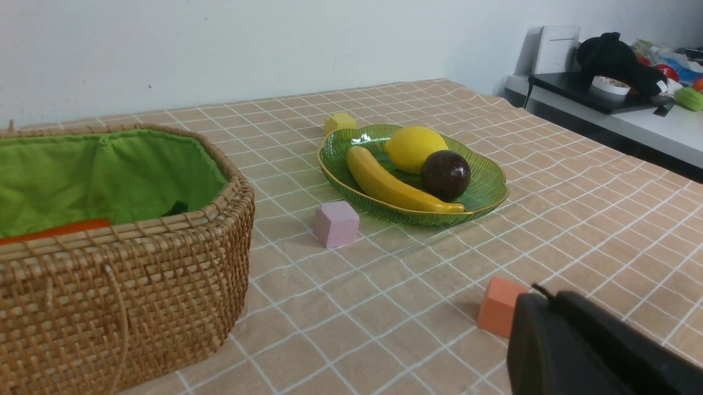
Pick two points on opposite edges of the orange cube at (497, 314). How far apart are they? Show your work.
Real size ≈ 5.1 cm
Endpoints: (490, 332), (511, 281)
Apparent size = √((511 − 490)² + (332 − 281)²) = 55 px
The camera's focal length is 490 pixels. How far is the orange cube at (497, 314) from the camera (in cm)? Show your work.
Depth = focal length × real size ÷ apparent size = 490 × 5.1 ÷ 55 = 45.4 cm
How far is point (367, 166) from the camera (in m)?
0.631
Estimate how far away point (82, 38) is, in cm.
67.3
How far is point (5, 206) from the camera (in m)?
0.385
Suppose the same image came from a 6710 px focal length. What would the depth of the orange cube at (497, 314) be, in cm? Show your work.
Depth = focal length × real size ÷ apparent size = 6710 × 5.1 ÷ 55 = 622.2 cm
